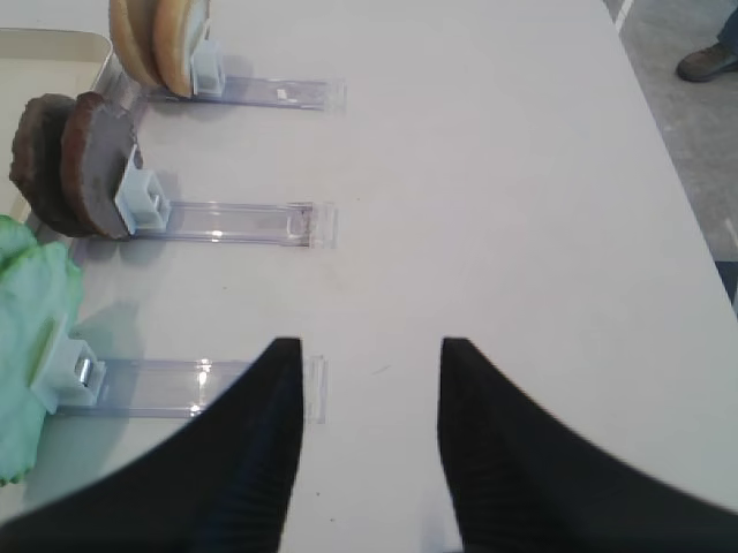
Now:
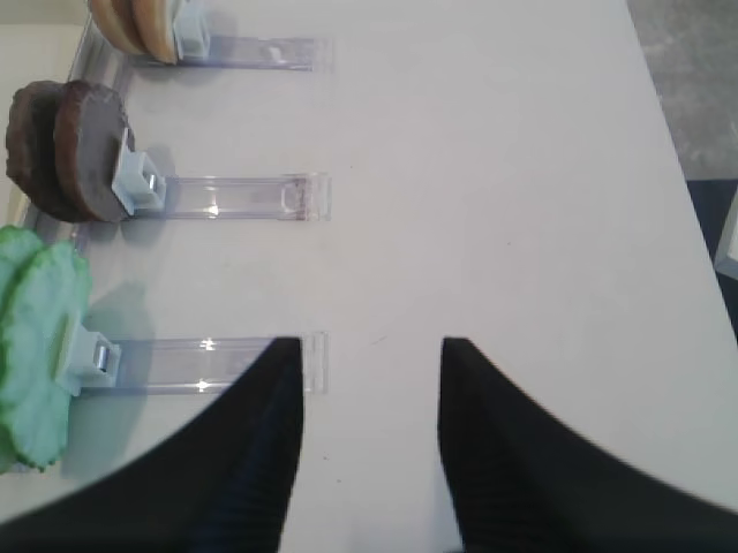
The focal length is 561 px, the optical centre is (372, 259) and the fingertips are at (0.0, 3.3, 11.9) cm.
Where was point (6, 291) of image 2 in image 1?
out of view
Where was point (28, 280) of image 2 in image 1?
[16, 267]
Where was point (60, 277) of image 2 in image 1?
[50, 276]
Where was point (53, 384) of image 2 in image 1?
[28, 391]
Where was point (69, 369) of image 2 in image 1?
[48, 377]
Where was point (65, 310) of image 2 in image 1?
[51, 314]
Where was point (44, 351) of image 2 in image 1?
[23, 351]
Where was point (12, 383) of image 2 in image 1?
out of view
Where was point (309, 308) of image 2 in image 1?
[309, 332]
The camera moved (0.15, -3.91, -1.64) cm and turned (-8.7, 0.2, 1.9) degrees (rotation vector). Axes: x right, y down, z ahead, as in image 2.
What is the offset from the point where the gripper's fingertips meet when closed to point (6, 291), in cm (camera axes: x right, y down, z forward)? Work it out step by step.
Same point in image 1: out of view, so can't triangulate
Depth by eye ~ 26.4 cm
Right of the camera ~ -17.0 cm
Down from the camera ~ 1.5 cm
From the fingertips = (right, down, depth) - fingertips = (-17.0, 1.5, 26.4) - (0.0, 3.3, 11.9) = (-17.0, -1.8, 14.5) cm
Between the fingers? no
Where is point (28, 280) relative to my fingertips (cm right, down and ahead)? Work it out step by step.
Same point in image 1: (16, 267)
Lens distortion: small
Corrected for the turn = (16, 267) rotated by (8.7, -0.2, -1.9) degrees = (9, 193)
Parallax in y = 193 - 280 = -87 px
Pixels from centre = 193 - 259 = -66 px
Depth = (focal length * move down - pixels from centre * move ahead) / parallax = (561 * (-3.91) - (-66) * (-1.64)) / (-87) = (-2193.51 - 108.24) / (-87) = -2301.75 / (-87) = 26.5 cm
Right of the camera ~ -16.1 cm
Down from the camera ~ 1.0 cm
From the fingertips = (right, down, depth) - fingertips = (-16.1, 1.0, 26.5) - (0.0, 3.3, 11.9) = (-16.1, -2.3, 14.6) cm
Between the fingers? no
